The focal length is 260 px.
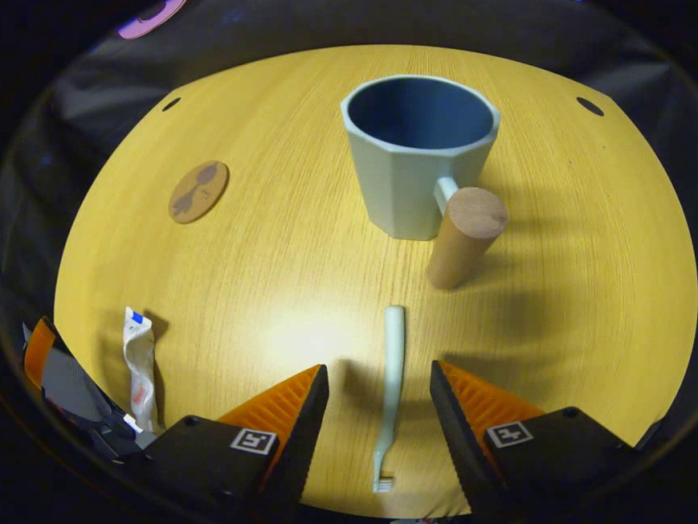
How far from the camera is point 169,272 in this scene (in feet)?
0.72

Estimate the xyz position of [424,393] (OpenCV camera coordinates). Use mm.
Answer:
(50, 104, 153)

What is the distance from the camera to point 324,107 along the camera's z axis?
0.26 metres

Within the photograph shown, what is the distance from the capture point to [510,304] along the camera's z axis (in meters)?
0.16

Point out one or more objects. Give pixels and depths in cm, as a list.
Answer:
- cup [414,157]: 9.9 cm
- toothbrush [391,382]: 15.7 cm
- desktop [583,287]: 15.0 cm

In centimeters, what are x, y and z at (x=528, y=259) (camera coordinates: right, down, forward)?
(13.9, -0.2, 16.8)

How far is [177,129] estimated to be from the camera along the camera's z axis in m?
0.31

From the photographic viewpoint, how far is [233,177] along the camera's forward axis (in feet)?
0.79

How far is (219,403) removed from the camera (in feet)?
0.57

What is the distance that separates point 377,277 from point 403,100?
140 millimetres

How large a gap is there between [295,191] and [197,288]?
135mm

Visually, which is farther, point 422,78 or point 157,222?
point 157,222

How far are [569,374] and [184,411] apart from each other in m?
0.35

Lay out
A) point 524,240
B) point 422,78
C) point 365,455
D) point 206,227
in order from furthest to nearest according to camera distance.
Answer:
point 206,227 > point 524,240 > point 365,455 > point 422,78

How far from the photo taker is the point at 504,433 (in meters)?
0.06

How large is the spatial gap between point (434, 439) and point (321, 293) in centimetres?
15.4

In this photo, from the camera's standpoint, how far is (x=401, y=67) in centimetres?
27.2
